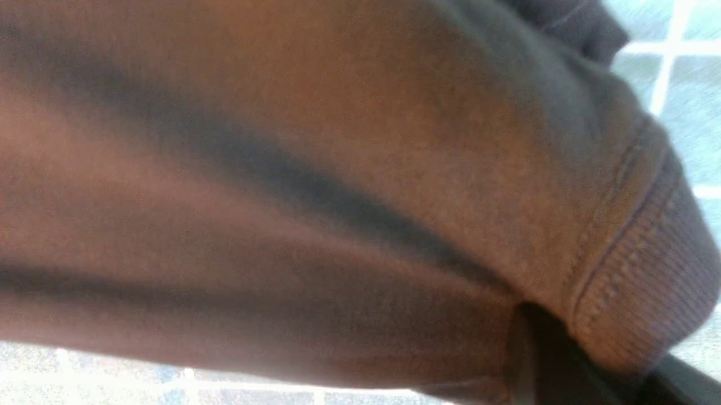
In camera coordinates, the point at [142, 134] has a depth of 127 millimeters.
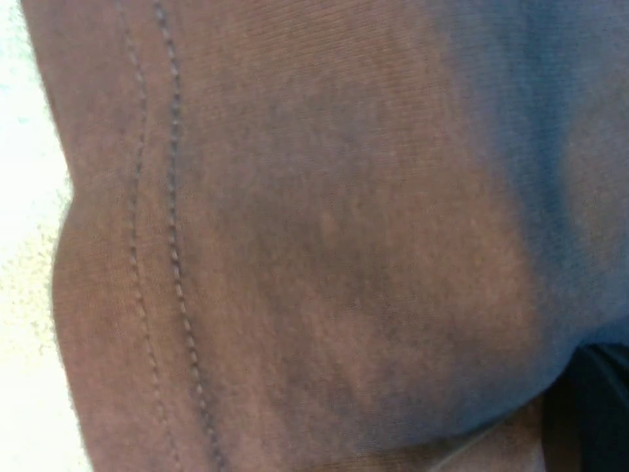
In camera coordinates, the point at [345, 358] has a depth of 103 millimeters.
